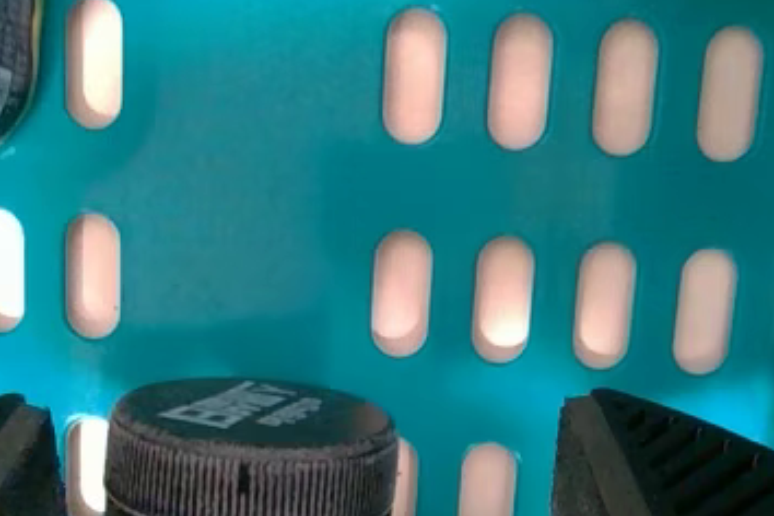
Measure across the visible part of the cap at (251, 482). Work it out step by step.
Real size: about 3.7 cm
Endpoints: (105, 469), (393, 495)
Size in pixels = sqrt((393 - 105)^2 + (495 - 469)^2) = 289 px
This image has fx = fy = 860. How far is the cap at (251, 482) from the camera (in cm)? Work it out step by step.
Depth = focal length * real size / size in pixels = 860 * 3.7 / 289 = 11.0 cm
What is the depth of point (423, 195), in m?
0.152
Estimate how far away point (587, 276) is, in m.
0.152
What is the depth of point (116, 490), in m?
0.109
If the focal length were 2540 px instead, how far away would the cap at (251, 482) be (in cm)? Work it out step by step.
Depth = focal length * real size / size in pixels = 2540 * 3.7 / 289 = 32.5 cm
